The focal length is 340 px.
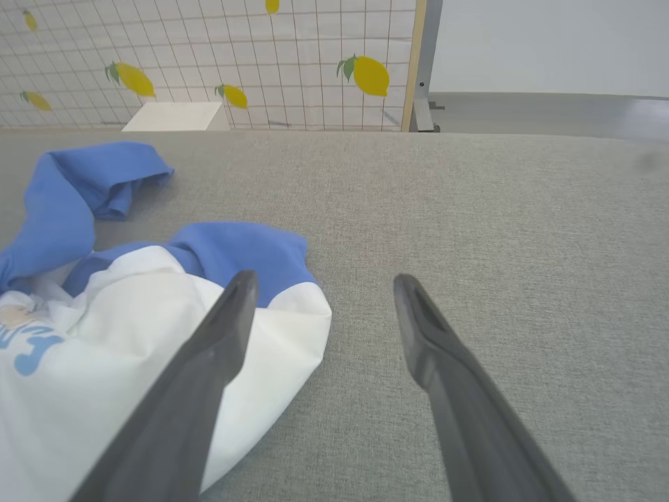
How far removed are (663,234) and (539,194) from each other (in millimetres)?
88

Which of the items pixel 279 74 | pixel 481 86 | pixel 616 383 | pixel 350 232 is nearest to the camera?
pixel 616 383

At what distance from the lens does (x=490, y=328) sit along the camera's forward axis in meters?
0.21

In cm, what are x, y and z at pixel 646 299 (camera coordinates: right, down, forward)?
(19.8, 3.1, 22.3)

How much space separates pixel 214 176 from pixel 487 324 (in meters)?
0.25

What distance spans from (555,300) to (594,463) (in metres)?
0.09

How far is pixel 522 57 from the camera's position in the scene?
82.5cm

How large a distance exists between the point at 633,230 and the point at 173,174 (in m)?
0.38

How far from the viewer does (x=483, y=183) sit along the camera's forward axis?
294 mm

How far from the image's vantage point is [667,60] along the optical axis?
79.5 cm

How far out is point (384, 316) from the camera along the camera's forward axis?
8.40 inches

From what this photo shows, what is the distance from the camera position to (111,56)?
74.4cm

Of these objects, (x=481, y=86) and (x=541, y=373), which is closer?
(x=541, y=373)

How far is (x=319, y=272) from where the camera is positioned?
0.23 m

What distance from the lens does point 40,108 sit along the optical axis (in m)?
0.87

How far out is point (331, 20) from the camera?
2.141 ft

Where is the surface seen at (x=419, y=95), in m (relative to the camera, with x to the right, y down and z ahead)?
(0.222, -0.405, 0.902)

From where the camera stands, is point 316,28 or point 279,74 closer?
point 316,28

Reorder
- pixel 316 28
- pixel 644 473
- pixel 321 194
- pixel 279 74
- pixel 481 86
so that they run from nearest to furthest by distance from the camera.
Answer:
pixel 644 473 → pixel 321 194 → pixel 316 28 → pixel 279 74 → pixel 481 86

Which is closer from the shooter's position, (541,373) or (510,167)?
(541,373)

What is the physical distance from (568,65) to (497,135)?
0.71 m

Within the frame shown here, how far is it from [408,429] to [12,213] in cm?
36.6

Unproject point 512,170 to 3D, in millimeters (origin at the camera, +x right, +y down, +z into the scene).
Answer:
(155, -70, 306)
